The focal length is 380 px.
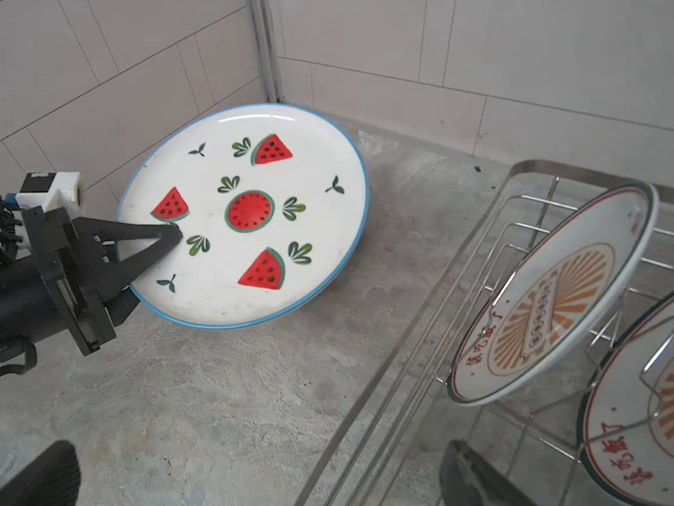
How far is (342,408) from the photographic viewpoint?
359 mm

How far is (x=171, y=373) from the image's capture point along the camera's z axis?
38.0 cm

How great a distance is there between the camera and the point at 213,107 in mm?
684

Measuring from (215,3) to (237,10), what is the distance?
0.048 metres

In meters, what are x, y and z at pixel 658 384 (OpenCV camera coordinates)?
(0.208, 0.082, 0.315)

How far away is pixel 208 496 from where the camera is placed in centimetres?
31.0

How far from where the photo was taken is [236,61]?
2.259 ft

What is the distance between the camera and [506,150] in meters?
0.589

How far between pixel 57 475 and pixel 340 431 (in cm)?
29.9

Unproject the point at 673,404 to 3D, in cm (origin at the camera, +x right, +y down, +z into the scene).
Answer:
(20.3, 8.8, 29.5)

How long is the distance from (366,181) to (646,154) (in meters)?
0.377

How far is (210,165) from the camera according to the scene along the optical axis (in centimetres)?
32.8

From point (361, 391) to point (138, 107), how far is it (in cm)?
53.2

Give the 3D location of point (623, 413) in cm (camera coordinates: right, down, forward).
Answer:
(19.2, 10.4, 32.0)

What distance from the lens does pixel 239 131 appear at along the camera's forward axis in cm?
34.1

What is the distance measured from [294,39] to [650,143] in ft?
1.685

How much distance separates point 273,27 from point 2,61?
1.492 ft

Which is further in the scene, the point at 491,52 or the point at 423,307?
the point at 491,52

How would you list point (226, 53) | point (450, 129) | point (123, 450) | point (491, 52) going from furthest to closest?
point (226, 53)
point (450, 129)
point (491, 52)
point (123, 450)

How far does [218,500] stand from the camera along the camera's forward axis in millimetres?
308

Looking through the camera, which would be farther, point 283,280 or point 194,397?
point 194,397

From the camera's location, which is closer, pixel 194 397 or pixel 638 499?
pixel 638 499

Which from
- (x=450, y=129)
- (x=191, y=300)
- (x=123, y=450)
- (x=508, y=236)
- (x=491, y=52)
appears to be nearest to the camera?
(x=191, y=300)
